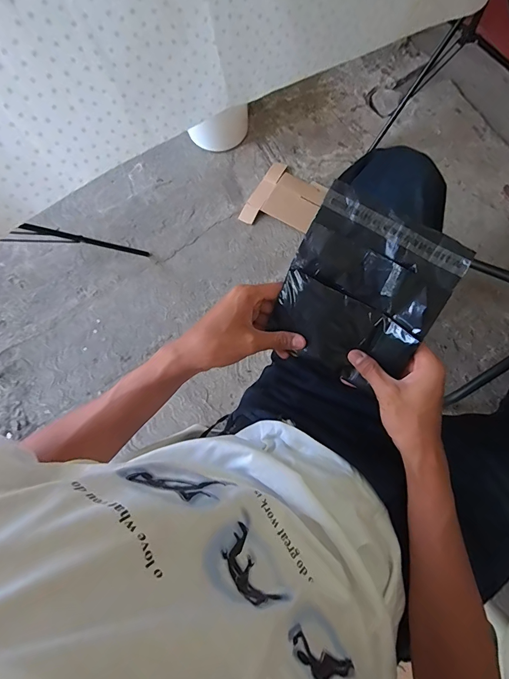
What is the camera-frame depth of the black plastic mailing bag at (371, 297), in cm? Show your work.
Edge pixels: (412, 223), (330, 372)
True span across the line of sight ≈ 18.9 cm
Span in pixels = √((412 − 330)² + (372 − 223)²) = 170 px
Focal length ≈ 360 px
Depth = focal length × true span / span in pixels = 360 × 18.9 / 170 = 40.0 cm
